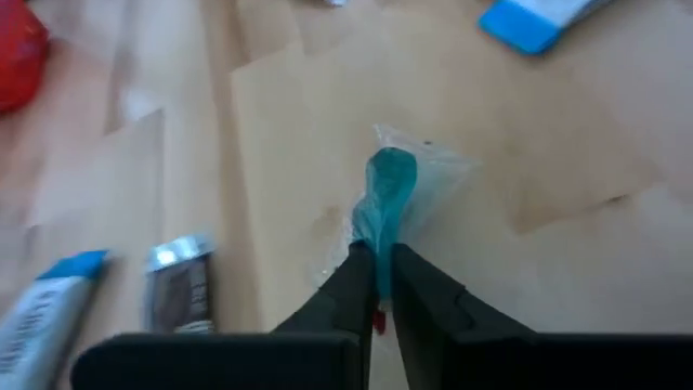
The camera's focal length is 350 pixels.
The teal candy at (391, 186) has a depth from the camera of 113 millimetres.
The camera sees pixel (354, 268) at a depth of 86 millimetres.
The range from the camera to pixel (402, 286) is 83 millimetres.
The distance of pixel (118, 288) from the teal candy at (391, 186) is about 125 millimetres.
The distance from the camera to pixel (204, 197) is 157 millimetres.
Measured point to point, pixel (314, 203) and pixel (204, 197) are 55 millimetres apart.
